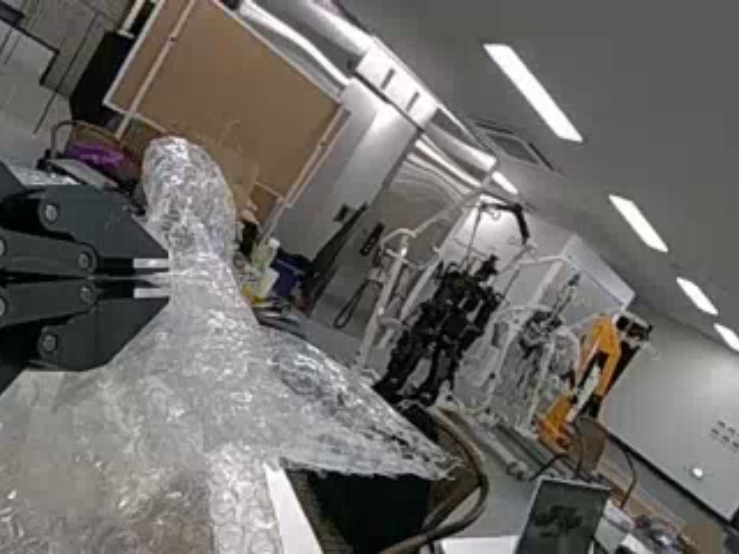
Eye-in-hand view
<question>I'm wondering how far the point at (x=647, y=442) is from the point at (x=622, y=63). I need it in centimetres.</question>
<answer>856.2 centimetres</answer>
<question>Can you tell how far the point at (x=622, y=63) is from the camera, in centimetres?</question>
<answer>Close to 296.8 centimetres.</answer>
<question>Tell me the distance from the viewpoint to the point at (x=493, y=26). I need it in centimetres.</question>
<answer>Estimated at 347.4 centimetres.</answer>
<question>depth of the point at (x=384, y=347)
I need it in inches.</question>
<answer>Maybe 181.9 inches.</answer>
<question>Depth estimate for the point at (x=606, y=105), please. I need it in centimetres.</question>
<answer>I'd estimate 357.7 centimetres.</answer>
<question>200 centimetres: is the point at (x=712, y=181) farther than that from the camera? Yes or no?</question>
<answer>Yes.</answer>
